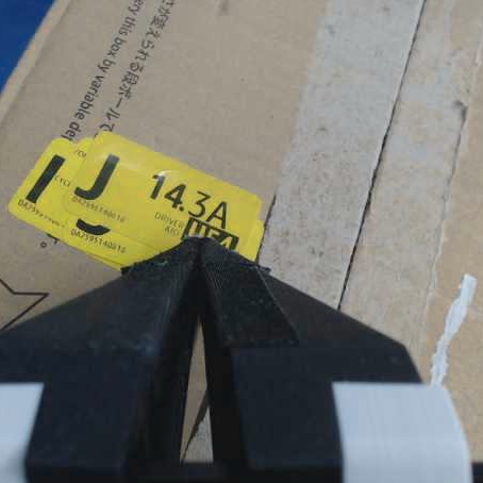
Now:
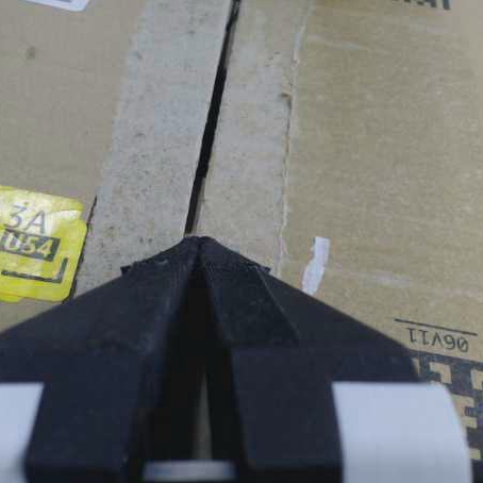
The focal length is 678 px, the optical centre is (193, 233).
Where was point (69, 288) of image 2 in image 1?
hidden
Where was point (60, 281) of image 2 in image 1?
hidden
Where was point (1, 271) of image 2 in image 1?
hidden
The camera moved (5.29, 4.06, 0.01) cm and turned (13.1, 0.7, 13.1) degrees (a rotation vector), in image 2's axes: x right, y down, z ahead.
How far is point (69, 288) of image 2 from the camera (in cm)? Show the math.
Same point in image 1: hidden, so can't triangulate
Depth by eye ≈ 17.9 cm
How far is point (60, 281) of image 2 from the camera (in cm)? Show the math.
Same point in image 1: hidden, so can't triangulate
Depth by eye ≈ 17.9 cm
